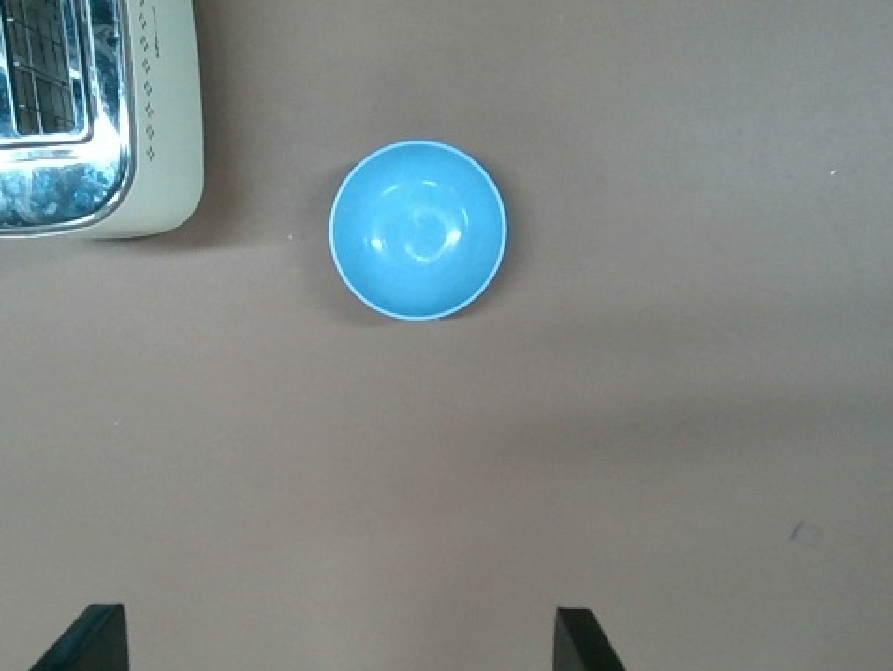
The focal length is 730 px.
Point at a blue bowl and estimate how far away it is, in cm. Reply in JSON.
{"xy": [420, 210], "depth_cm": 58.6}
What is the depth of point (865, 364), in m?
0.613
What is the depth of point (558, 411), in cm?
63.0
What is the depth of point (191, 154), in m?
0.542
